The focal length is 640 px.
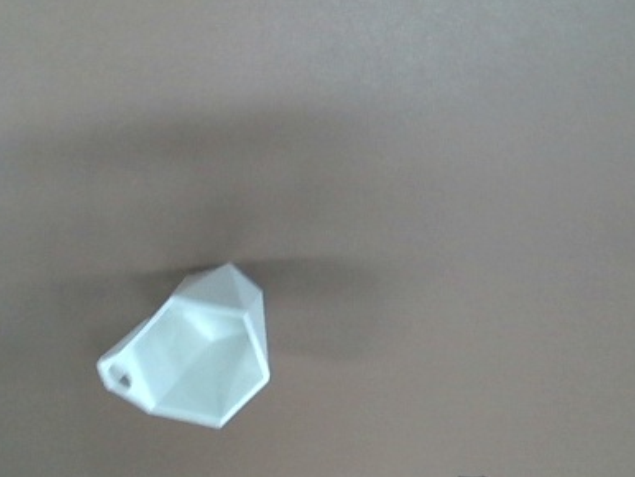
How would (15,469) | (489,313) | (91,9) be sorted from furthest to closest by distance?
(15,469)
(489,313)
(91,9)

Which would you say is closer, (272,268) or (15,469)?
(272,268)

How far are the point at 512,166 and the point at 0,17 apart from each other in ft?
1.175

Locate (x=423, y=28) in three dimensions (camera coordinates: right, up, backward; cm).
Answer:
(6.9, 13.7, -42.1)

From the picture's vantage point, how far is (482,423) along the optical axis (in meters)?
0.493

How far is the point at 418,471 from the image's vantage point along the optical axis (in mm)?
504

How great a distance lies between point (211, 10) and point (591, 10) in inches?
9.73

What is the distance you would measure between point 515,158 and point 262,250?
0.619ft

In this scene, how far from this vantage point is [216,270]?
0.460 m

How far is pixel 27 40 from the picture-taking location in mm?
424

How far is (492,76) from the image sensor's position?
0.429 meters

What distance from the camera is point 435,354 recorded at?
0.479 m

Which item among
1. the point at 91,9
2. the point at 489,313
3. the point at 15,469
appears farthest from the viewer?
the point at 15,469

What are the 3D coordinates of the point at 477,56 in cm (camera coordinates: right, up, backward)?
(10.6, 12.0, -42.5)

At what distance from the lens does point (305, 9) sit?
418mm

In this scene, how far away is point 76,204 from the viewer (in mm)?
452

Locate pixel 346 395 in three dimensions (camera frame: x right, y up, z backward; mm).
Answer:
(22, -121, -488)

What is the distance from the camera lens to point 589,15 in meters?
0.418

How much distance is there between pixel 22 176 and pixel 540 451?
1.453 ft

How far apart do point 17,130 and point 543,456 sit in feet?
1.522

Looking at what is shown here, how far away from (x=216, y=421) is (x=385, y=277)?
16.0 centimetres

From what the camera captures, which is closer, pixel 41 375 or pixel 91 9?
pixel 91 9

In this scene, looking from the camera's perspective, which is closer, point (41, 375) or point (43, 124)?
point (43, 124)
